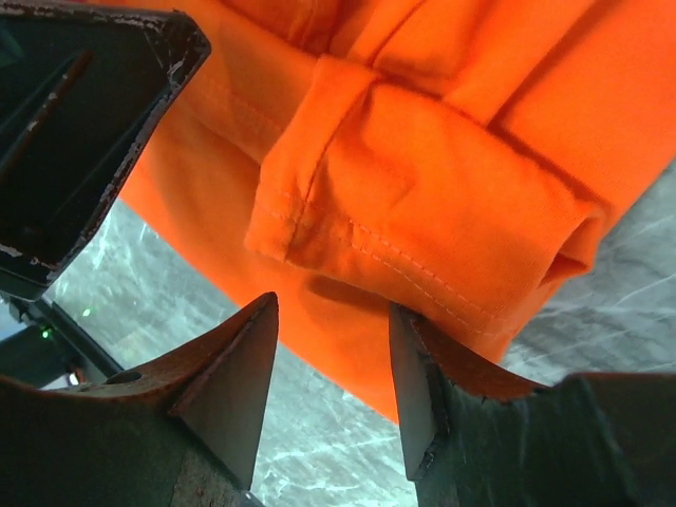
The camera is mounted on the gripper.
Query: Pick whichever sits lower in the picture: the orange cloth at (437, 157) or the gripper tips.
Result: The gripper tips.
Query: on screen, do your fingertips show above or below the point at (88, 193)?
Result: Below.
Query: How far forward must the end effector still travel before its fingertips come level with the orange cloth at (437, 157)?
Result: About 0.5 cm.
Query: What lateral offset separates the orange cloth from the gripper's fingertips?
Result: 2.9 cm to the right.
